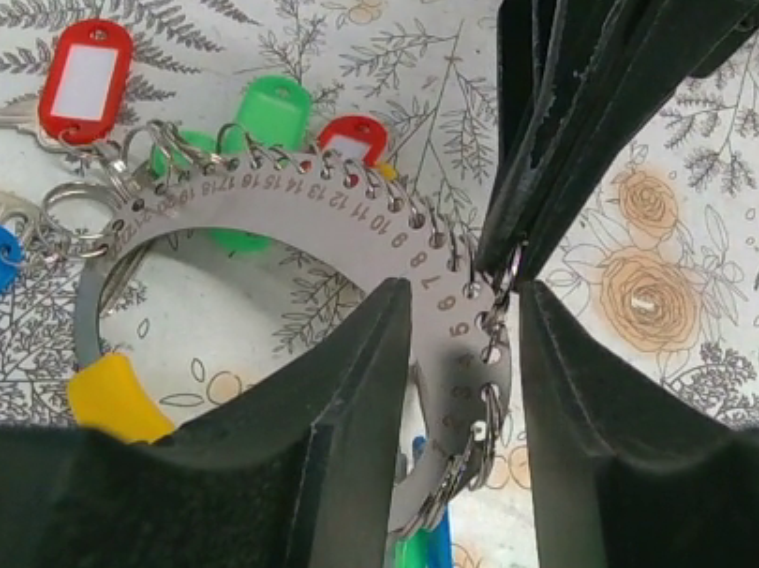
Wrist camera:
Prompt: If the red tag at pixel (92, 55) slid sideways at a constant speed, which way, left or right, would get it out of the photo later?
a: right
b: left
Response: a

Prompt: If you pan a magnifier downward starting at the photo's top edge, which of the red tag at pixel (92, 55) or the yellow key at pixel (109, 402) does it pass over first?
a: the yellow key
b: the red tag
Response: b

